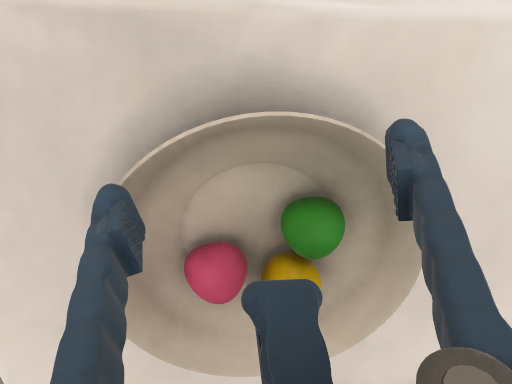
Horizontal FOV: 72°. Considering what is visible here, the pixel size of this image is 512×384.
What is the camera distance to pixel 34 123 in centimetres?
24.2

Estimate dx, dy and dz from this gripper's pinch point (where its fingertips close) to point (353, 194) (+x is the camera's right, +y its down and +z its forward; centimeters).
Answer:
(7.7, 0.8, 10.5)

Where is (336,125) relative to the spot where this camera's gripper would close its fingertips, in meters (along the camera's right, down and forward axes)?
(0.046, -0.032, 0.026)

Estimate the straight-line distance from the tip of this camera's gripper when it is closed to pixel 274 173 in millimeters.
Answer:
99

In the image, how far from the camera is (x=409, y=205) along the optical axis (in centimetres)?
13.9

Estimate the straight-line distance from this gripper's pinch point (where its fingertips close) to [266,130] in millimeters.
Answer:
74

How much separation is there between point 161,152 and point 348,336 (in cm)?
22.9

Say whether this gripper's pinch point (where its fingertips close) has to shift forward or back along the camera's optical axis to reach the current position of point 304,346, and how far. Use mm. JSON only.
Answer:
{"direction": "back", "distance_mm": 45}

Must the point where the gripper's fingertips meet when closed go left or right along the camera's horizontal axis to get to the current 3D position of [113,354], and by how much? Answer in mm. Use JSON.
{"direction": "left", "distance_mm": 43}

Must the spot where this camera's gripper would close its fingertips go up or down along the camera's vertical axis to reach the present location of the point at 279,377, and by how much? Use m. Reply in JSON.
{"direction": "down", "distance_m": 0.071}

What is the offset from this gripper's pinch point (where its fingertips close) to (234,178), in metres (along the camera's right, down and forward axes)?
(-0.017, -0.004, 0.096)

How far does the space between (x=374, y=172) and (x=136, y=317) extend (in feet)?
0.70

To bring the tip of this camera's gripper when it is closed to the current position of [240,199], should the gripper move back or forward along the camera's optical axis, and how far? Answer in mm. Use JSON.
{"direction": "forward", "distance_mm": 106}

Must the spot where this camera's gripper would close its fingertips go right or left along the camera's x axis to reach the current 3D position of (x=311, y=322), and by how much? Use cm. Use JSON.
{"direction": "right", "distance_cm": 2.1}

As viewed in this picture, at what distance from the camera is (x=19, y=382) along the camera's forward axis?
1.218 ft

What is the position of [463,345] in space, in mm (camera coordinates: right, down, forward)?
(43, 32, 72)

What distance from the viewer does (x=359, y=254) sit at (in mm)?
310

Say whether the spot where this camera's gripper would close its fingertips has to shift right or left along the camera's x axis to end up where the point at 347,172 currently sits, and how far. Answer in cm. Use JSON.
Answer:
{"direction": "right", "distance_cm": 6.9}

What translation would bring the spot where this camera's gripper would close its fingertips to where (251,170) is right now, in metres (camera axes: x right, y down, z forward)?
(-0.004, -0.010, 0.094)

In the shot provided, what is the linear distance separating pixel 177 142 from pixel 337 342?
22.9 centimetres
